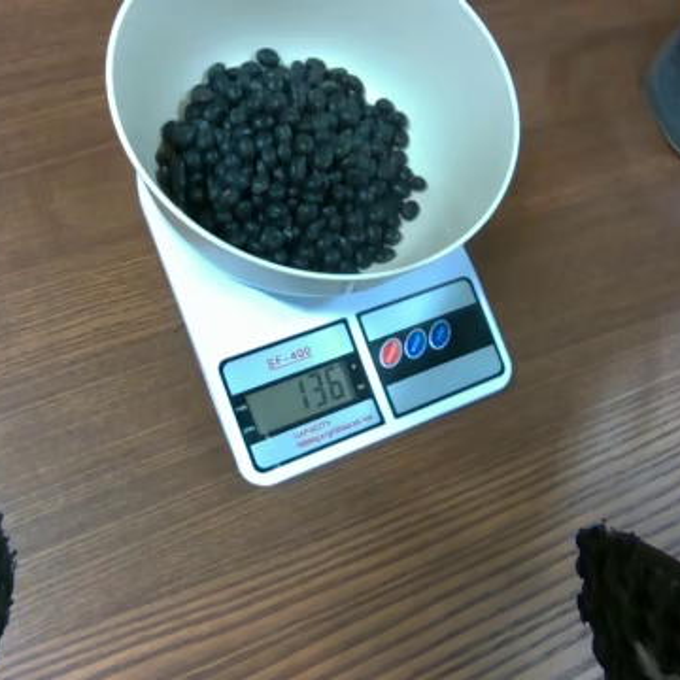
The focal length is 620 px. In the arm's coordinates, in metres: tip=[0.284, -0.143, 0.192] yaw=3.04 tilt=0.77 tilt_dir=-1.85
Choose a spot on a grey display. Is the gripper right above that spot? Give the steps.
Grey display: pixel (318, 390)
Spot straight below the gripper: (233, 539)
Error right in the image ~ 0.036 m
Error up in the image ~ 0.069 m
Image right, in the arm's axes = (cos(yaw), sin(yaw)) = (cos(3.04), sin(3.04)) = (-0.995, 0.101)
Image up, in the arm's axes = (-sin(yaw), cos(yaw)) = (-0.101, -0.995)
Move = error right * image right + error up * image up = 0.036 * (-0.995, 0.101) + 0.069 * (-0.101, -0.995) = (-0.043, -0.065) m
Goal = tip + move = (0.284, -0.143) + (-0.043, -0.065) = (0.241, -0.208) m
Length of the move = sqrt((-0.043)**2 + (-0.065)**2) = 0.078 m
Lined up (within 0.02 m)? 0.078 >= 0.02, so no
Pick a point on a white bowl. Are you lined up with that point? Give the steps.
White bowl: pixel (414, 46)
Spot straight below the gripper: (233, 539)
Error right in the image ~ 0.072 m
Error up in the image ~ 0.229 m
Image right, in the arm's axes = (cos(yaw), sin(yaw)) = (cos(3.04), sin(3.04)) = (-0.995, 0.101)
Image up, in the arm's axes = (-sin(yaw), cos(yaw)) = (-0.101, -0.995)
Move = error right * image right + error up * image up = 0.072 * (-0.995, 0.101) + 0.229 * (-0.101, -0.995) = (-0.095, -0.221) m
Goal = tip + move = (0.284, -0.143) + (-0.095, -0.221) = (0.189, -0.364) m
Length of the move = sqrt((-0.095)**2 + (-0.221)**2) = 0.241 m
Lined up (within 0.02 m)? 0.241 >= 0.02, so no
